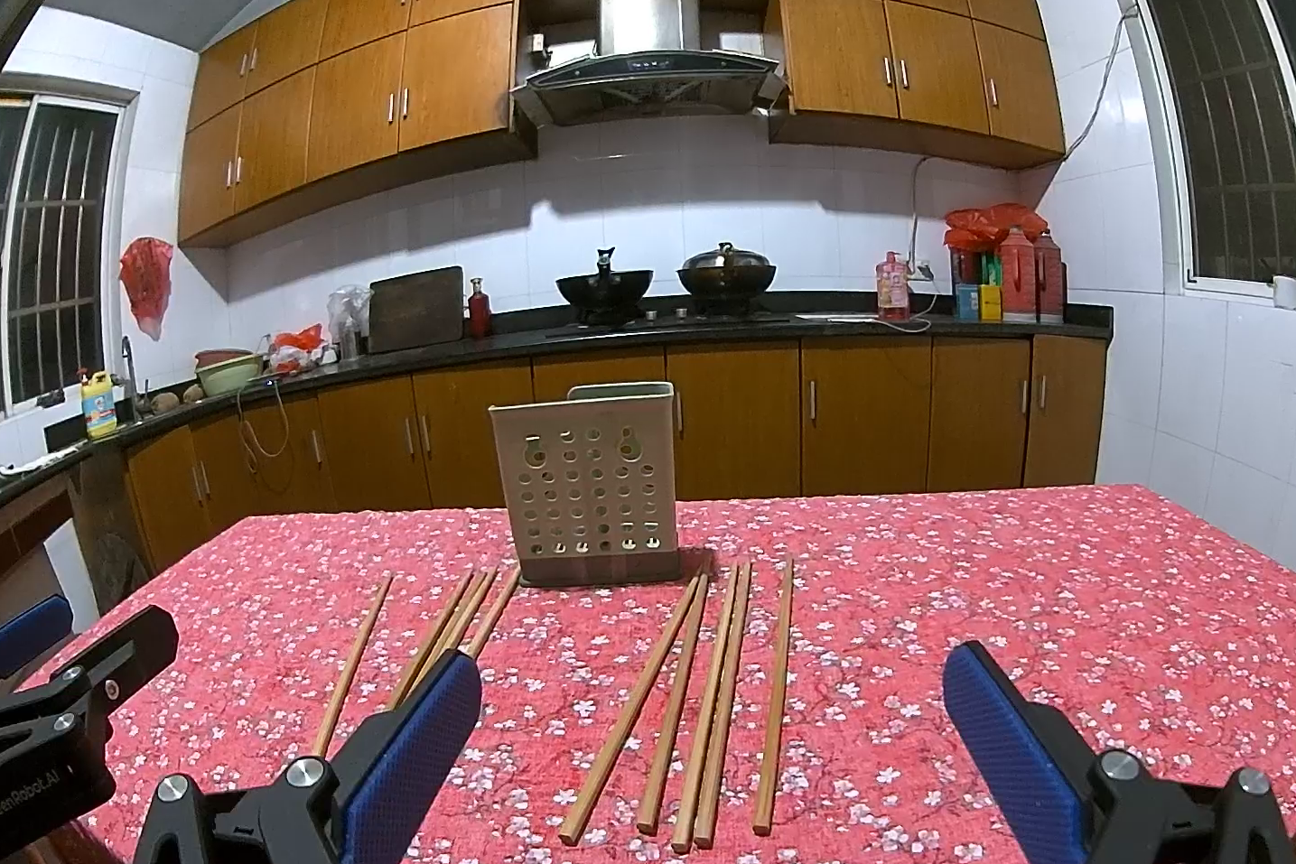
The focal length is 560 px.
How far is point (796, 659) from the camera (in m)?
0.321
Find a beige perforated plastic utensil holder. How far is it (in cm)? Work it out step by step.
Location: (593, 492)
Edges: (503, 492), (675, 480)
Apparent size = √((675 − 503)² + (492 − 480)²) = 172 px
Physical size ≈ 12.9 cm
Depth = focal length × physical size / apparent size = 560 × 12.9 / 172 = 42.0 cm
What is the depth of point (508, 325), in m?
1.945
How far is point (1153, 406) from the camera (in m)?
1.394
